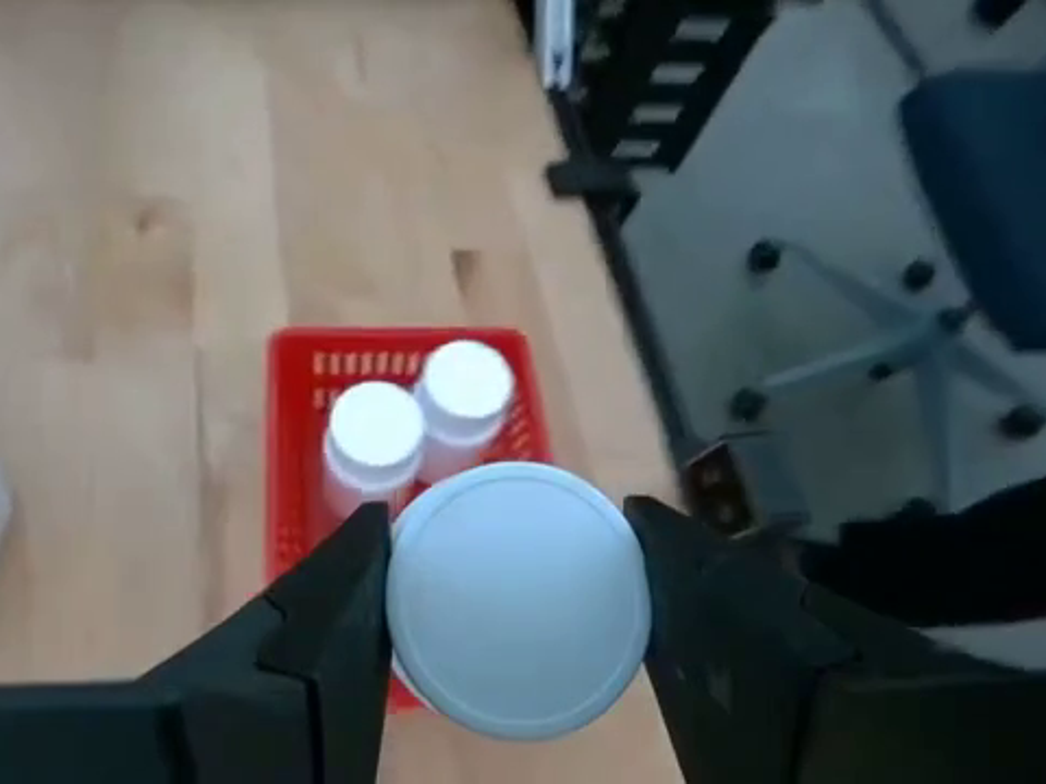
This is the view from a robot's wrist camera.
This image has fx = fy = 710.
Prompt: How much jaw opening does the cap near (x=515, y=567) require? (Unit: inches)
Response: 1.3in

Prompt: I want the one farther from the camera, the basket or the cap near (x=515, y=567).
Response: the basket

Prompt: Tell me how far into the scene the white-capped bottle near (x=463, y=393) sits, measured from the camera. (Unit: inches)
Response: 11.0in

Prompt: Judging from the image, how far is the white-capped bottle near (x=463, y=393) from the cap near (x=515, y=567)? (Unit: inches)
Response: 7.5in

